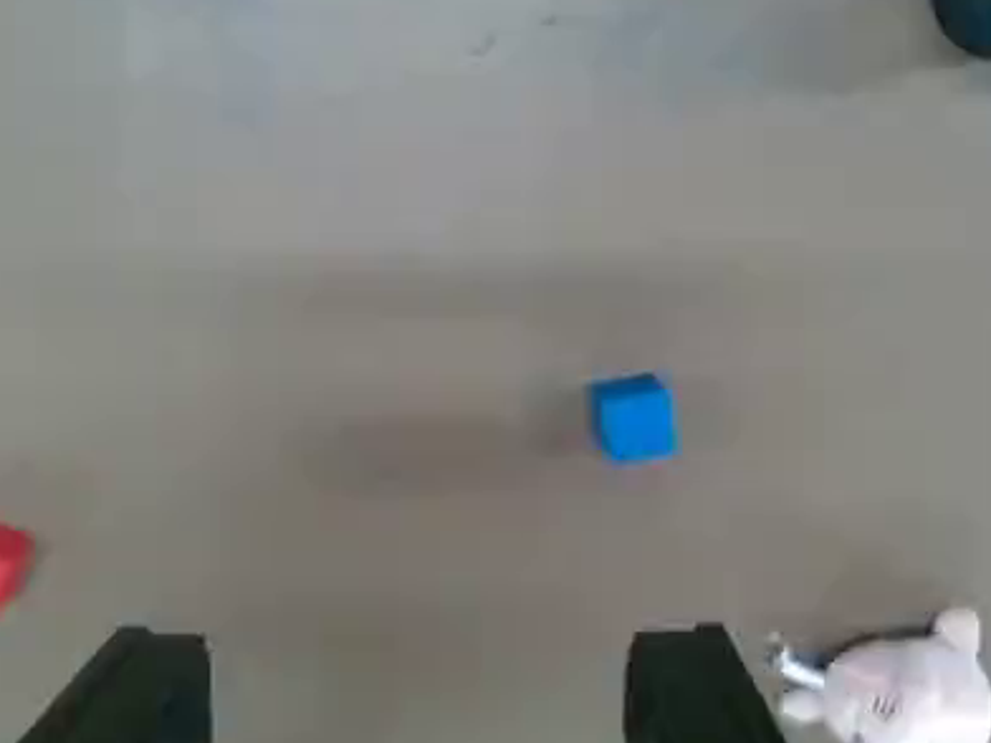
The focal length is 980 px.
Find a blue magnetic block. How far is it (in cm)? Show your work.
Position in the image: (635, 428)
Edge pixels: (627, 378), (638, 461)
Size in the image = sqrt((638 - 627)**2 + (461 - 378)**2) = 84 px
Actual size ~ 4.4 cm
Distance from the camera = focal length * actual size / size in the image = 980 * 4.4 / 84 = 51.3 cm
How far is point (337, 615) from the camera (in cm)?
55.7
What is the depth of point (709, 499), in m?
0.56
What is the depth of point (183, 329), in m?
0.51
